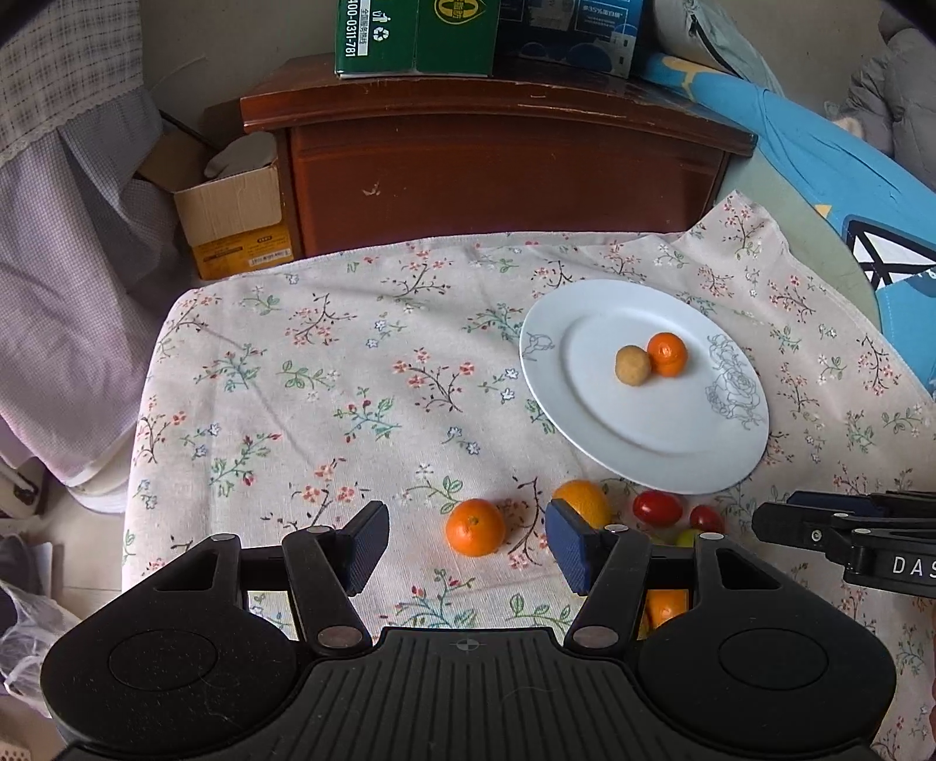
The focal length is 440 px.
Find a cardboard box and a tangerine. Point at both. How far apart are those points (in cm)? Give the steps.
Cardboard box: pixel (234, 218), depth ≈ 40.3 cm
Tangerine: pixel (474, 525), depth ≈ 20.5 cm
Offset across the image ≈ 37.4 cm
Depth offset = 40.3 − 20.5 = 19.8 cm
Total distance = √(offset across the image² + depth offset²) = √(37.4² + 19.8²) = 42.3 cm
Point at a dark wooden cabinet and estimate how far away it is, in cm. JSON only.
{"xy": [498, 170], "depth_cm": 33.5}
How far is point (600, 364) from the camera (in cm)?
30.7
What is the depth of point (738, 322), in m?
0.361
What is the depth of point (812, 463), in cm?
26.4
